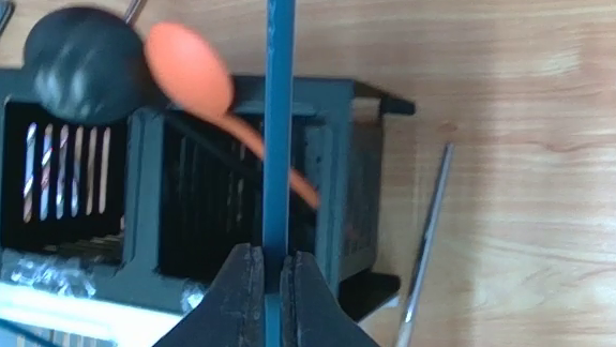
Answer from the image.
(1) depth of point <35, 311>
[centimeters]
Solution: 33.3 cm
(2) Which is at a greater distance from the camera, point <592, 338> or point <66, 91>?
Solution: Point <592, 338>
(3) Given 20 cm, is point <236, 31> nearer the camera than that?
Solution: No
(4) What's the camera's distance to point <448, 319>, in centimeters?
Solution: 39.6 cm
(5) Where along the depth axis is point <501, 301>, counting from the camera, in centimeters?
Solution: 38.6 cm
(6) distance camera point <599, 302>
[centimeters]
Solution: 36.9 cm
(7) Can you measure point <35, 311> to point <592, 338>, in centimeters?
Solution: 28.8 cm
